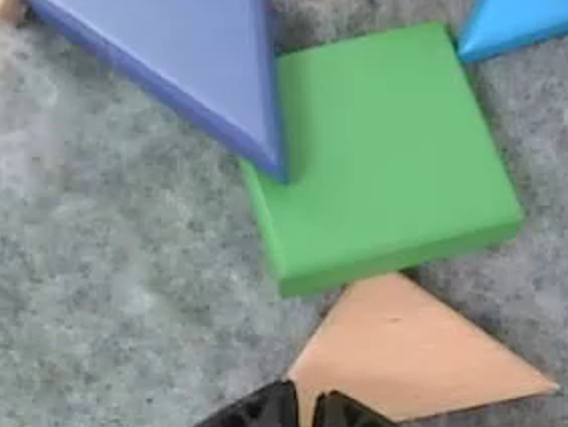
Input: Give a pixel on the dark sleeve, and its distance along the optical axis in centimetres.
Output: There isn't a dark sleeve in this view.
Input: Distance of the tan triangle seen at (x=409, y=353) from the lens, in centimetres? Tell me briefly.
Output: Roughly 12.7 centimetres.
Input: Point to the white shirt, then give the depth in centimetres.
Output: I don't see a white shirt.
